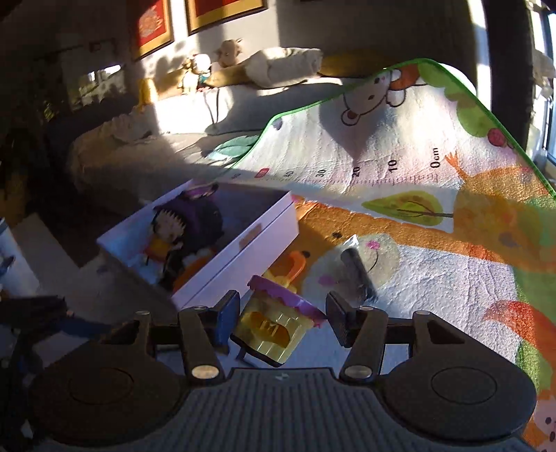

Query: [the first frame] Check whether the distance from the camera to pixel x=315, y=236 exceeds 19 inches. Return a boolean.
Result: false
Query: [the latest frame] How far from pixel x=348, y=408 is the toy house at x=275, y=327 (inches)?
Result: About 3.1 inches.
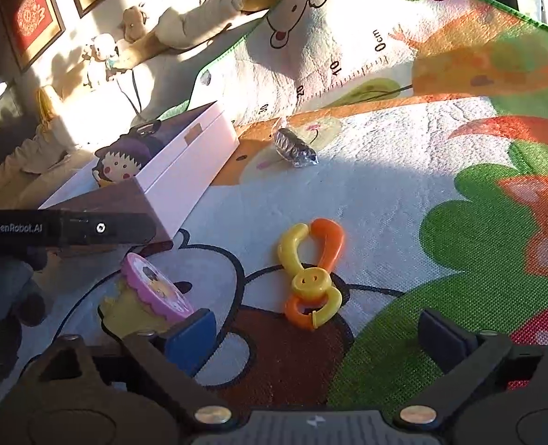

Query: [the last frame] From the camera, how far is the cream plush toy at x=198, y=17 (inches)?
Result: Roughly 46.2 inches from the viewpoint.
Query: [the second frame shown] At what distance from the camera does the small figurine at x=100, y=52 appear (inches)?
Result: Depth: 60.3 inches.
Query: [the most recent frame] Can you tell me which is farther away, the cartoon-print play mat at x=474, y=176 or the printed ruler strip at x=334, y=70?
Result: The printed ruler strip is the farther one.
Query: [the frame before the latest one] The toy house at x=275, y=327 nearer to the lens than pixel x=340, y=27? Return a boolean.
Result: true
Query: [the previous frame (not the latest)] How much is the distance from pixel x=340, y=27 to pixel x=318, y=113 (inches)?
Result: 32.0 inches
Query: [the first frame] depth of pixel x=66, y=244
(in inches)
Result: 54.9 inches.
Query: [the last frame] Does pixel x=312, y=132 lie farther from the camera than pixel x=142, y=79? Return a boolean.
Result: false
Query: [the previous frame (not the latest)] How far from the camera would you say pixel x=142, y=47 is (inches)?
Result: Maybe 65.0 inches.
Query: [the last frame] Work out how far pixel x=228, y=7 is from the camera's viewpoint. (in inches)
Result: About 44.2 inches.
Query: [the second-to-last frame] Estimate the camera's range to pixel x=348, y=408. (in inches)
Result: It's about 1.8 inches away.
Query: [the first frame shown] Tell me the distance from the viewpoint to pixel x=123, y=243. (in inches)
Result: That's 12.2 inches.
